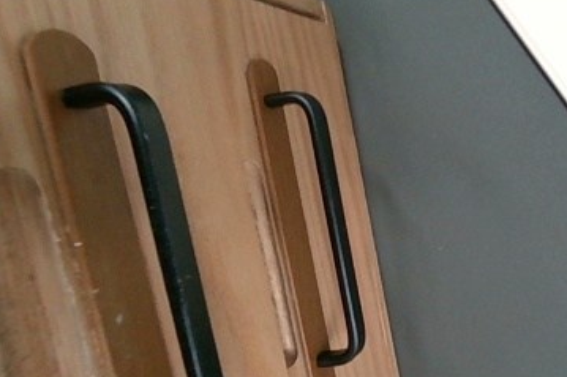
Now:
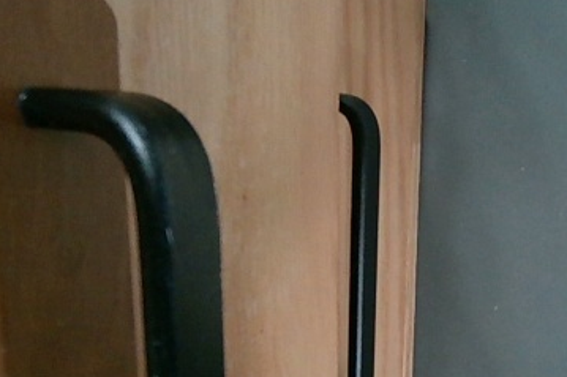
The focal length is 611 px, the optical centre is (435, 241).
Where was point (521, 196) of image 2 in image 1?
[439, 156]
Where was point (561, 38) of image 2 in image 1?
[439, 34]
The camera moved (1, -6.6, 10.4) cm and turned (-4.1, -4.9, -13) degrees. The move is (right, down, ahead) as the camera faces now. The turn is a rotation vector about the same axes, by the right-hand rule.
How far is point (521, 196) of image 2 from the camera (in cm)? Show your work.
In image 1: (439, 156)
Lens distortion: small
Without the rotation = (439, 156) rotated by (4.1, 4.9, 13) degrees = (516, 120)
Shift in y = 120 − 196 = -76 px
Pixels from centre = 120 − 241 = -121 px
Depth = (focal length × move down − pixels from centre × move ahead) / shift = (611 × (-6.6) − (-121) × 10.4) / (-76) = (-4032.6 − (-1258.4)) / (-76) = -2774.2 / (-76) = 36.5 cm
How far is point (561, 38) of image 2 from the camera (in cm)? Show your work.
In image 1: (439, 34)
Lens distortion: small
Without the rotation = (439, 34) rotated by (4.1, 4.9, 13) degrees = (545, -5)
Shift in y = -5 − 38 = -43 px
Pixels from centre = -5 − 241 = -246 px
Depth = (focal length × move down − pixels from centre × move ahead) / shift = (611 × (-6.6) − (-246) × 10.4) / (-43) = (-4032.6 − (-2558.4)) / (-43) = -1474.2 / (-43) = 34.3 cm
